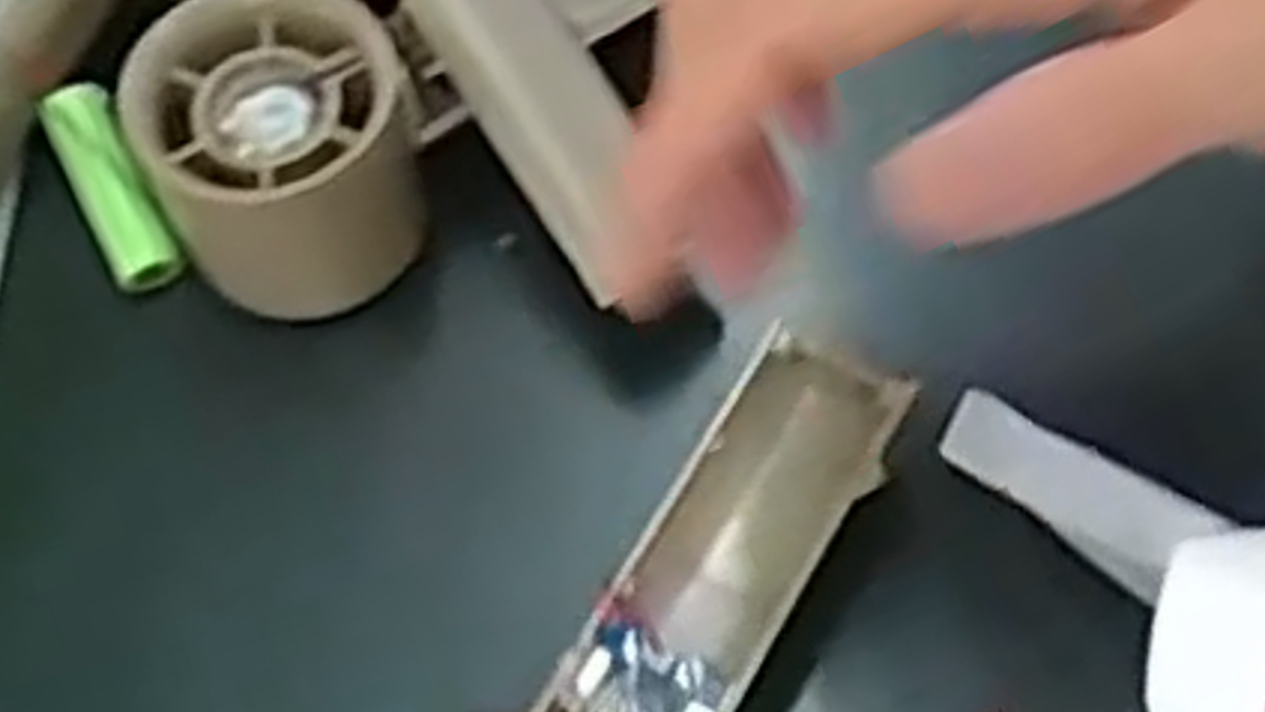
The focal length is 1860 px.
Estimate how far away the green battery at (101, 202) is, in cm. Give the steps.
Edges: (62, 85), (159, 290)
Physical span ≈ 5.3 cm
Span in pixels = sqrt((159 - 62)^2 + (290 - 85)^2) = 227 px
Depth = focal length * physical span / span in pixels = 1860 * 5.3 / 227 = 43.4 cm
